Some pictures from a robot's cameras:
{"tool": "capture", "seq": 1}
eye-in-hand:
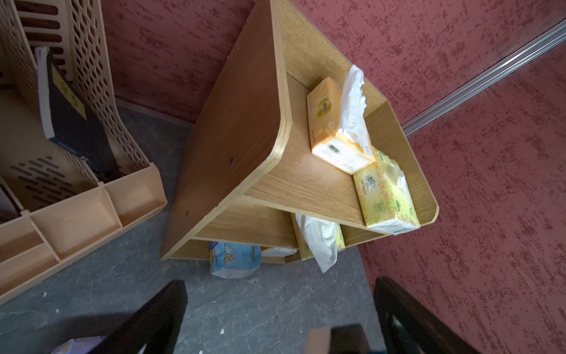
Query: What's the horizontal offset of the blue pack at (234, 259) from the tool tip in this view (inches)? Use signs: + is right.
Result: -4.0
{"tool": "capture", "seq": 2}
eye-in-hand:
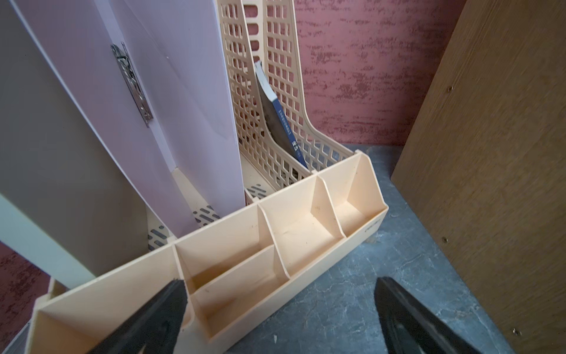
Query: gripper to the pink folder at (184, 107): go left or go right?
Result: left
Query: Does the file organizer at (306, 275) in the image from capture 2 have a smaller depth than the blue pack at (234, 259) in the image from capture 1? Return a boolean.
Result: true
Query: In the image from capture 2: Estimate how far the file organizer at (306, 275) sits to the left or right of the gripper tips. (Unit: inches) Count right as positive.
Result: 1.0
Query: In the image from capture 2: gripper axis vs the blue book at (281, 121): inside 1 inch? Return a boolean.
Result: false
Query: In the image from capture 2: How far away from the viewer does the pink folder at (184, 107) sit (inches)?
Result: 8.8
